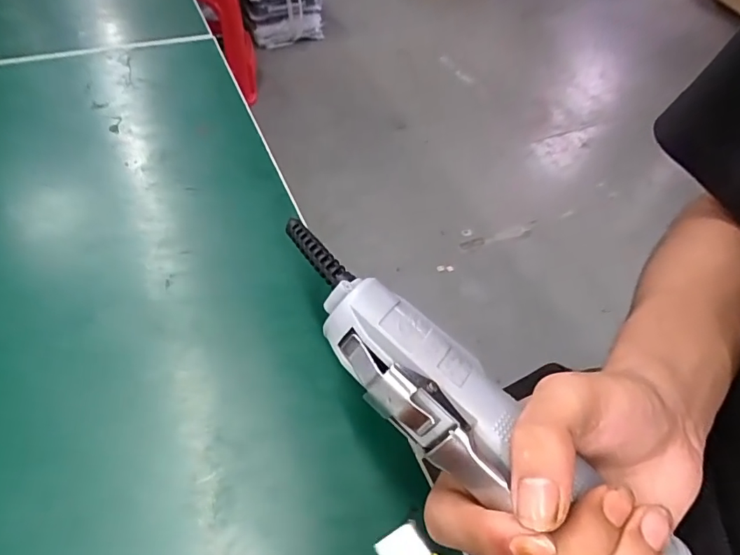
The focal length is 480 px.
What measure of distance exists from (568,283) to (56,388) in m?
1.274

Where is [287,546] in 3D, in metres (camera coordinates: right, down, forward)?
(-0.035, 0.113, 0.198)

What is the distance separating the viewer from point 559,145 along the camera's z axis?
1.751 m

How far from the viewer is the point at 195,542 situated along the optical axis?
193 mm

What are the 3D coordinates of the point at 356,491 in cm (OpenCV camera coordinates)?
(-0.7, 9.7, 21.6)

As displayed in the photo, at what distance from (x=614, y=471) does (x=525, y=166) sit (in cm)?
165.7

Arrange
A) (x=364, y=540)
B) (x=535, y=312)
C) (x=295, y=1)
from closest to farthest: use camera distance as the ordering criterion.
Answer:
(x=364, y=540), (x=535, y=312), (x=295, y=1)

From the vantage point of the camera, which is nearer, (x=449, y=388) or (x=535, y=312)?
(x=449, y=388)

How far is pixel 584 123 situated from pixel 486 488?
2.006 meters

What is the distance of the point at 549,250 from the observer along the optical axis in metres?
1.385

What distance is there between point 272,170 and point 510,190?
4.912 ft

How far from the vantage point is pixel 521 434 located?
0.169m

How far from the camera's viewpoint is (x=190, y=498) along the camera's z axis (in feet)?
0.670

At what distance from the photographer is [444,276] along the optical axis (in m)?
1.292

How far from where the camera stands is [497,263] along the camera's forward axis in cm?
134.8

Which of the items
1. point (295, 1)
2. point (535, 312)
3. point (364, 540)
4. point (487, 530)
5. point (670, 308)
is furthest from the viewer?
point (295, 1)

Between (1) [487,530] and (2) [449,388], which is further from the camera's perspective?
(2) [449,388]

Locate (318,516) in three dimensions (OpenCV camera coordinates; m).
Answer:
(-0.023, 0.104, 0.207)

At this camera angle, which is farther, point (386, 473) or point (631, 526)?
point (386, 473)

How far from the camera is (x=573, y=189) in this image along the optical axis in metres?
1.777

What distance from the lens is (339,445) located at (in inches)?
8.97

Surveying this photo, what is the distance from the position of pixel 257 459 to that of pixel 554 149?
5.759 feet

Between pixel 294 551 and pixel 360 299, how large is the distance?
0.110m
